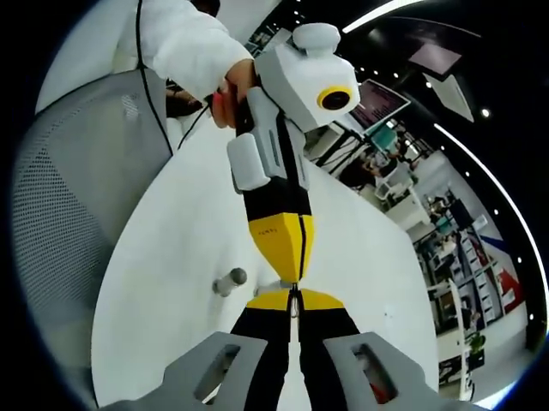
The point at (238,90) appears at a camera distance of 11.2cm.
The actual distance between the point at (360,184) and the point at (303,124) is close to 233.6cm.
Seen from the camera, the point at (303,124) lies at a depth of 14.9cm.
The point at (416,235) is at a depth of 308.1cm.
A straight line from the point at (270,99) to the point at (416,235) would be 409.1cm long.
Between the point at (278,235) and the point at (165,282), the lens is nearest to the point at (278,235).
